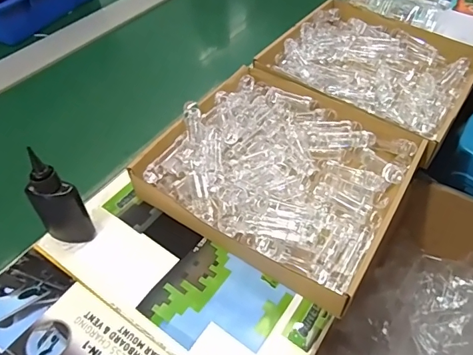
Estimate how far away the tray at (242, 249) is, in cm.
56.6
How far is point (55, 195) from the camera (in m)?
0.447
